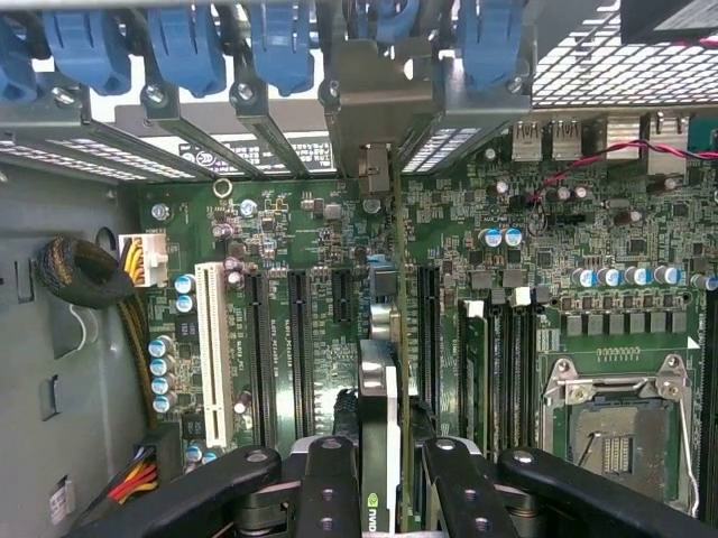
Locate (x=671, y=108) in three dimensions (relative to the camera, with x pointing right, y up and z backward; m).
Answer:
(0.125, 0.067, -0.175)

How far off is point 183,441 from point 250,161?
0.457 ft

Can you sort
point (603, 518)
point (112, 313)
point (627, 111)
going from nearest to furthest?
point (603, 518) → point (627, 111) → point (112, 313)

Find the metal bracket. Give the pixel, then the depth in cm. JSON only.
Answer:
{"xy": [375, 107], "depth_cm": 10.0}

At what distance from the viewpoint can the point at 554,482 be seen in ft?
0.292

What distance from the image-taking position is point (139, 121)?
0.110 m

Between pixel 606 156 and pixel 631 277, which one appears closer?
pixel 606 156

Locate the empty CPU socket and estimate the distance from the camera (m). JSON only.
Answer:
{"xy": [610, 421], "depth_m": 0.220}

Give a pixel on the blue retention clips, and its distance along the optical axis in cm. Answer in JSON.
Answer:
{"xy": [184, 50], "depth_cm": 8.5}

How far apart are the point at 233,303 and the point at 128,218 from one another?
2.49 inches

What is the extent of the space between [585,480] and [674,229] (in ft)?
0.579

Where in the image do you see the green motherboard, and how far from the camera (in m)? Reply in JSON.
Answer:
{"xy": [585, 224], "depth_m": 0.212}

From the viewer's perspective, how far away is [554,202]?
0.685 feet

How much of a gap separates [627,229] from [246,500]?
0.209 meters

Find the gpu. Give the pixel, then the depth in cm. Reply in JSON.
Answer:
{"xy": [379, 426], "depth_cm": 12.9}

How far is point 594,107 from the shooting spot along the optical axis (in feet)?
0.567

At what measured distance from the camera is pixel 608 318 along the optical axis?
215 millimetres

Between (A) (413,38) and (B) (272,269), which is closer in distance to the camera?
(A) (413,38)

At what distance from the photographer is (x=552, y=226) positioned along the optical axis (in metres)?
0.212

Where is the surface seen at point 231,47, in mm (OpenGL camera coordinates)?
(-27, 49, -95)

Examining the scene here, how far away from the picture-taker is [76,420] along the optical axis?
0.170 m

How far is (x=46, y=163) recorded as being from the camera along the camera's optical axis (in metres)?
0.143
